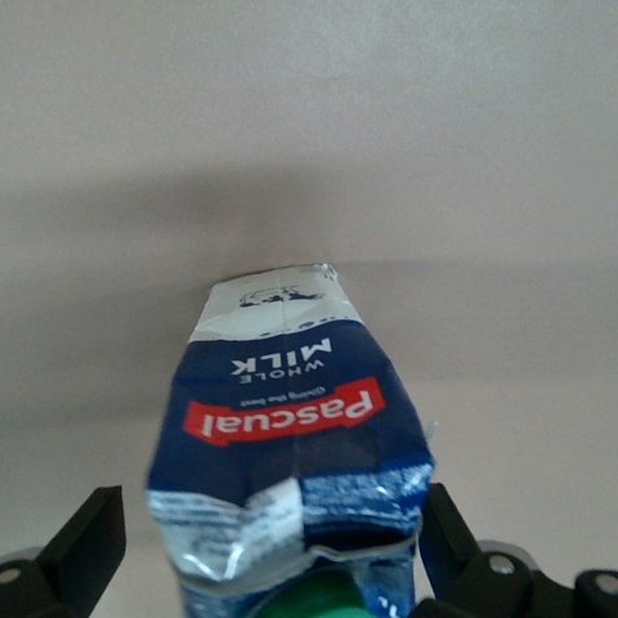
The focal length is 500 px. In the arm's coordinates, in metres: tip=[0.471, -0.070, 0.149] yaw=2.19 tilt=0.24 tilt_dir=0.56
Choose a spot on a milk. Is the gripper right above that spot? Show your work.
Milk: at (282, 412)
Going straight down, the gripper lands at: (271, 492)
Error right in the image: about 0.005 m
Error up in the image: about 0.035 m
Image right, in the arm's axes = (cos(yaw), sin(yaw)) = (cos(2.19), sin(2.19)) = (-0.580, 0.814)
Image up, in the arm's axes = (-sin(yaw), cos(yaw)) = (-0.814, -0.580)
Move = error right * image right + error up * image up = 0.005 * (-0.580, 0.814) + 0.035 * (-0.814, -0.580) = (-0.031, -0.016) m
Target = tip + move = (0.471, -0.070) + (-0.031, -0.016) = (0.440, -0.086) m
Distance to move = sqrt((-0.031)^2 + (-0.016)^2) = 0.035 m
Lined up (within 0.02 m)? 0.035 >= 0.02, so no
